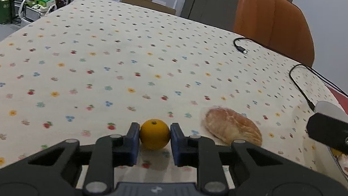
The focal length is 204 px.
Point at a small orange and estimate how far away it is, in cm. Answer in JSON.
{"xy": [155, 133], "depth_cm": 14.1}
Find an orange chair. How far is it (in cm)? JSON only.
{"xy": [273, 23], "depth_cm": 63.6}
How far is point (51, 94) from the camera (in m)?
0.183
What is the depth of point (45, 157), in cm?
7.9
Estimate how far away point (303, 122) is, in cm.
25.8
